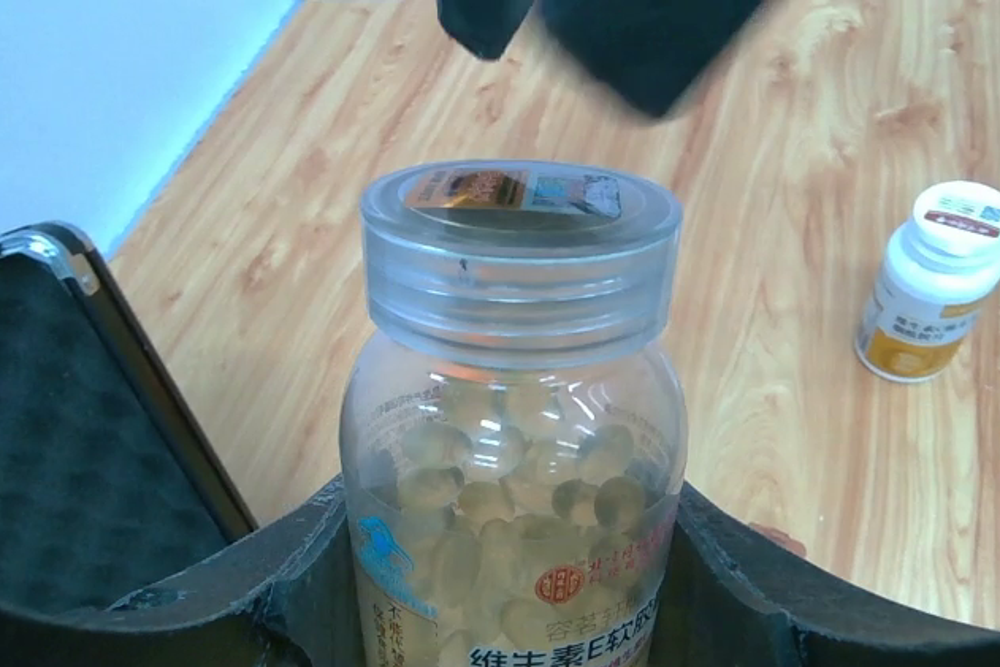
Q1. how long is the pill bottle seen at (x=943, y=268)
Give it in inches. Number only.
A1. 4.3

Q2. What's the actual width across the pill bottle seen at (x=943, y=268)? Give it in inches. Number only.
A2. 1.9

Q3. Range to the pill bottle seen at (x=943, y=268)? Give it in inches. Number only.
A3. 11.9

